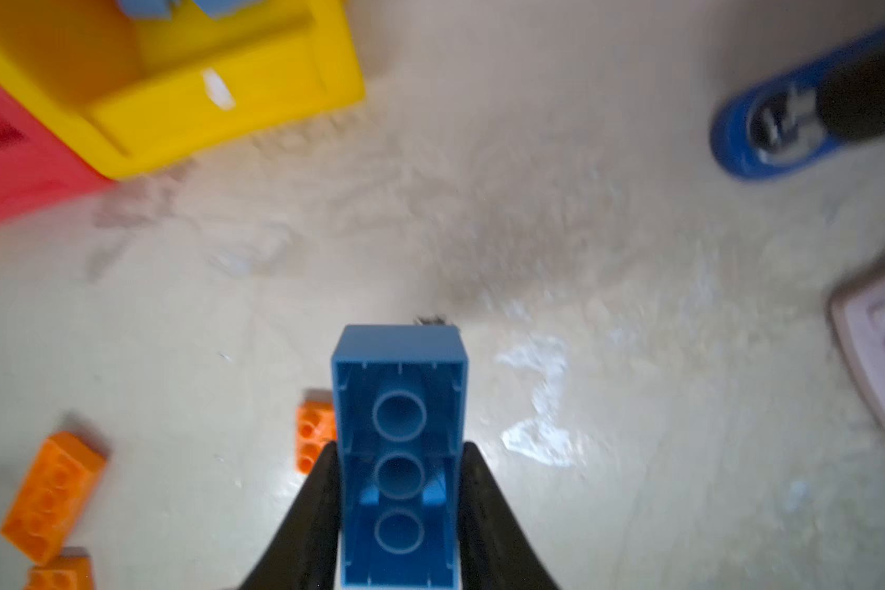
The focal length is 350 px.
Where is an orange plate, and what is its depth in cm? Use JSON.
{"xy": [59, 481], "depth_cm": 19.3}
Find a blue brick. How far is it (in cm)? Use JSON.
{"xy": [399, 368], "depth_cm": 8.5}
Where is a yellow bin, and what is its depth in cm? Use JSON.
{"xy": [140, 90], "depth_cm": 13.3}
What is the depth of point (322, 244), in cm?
17.8
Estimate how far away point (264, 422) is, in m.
0.188
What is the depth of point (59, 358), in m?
0.201
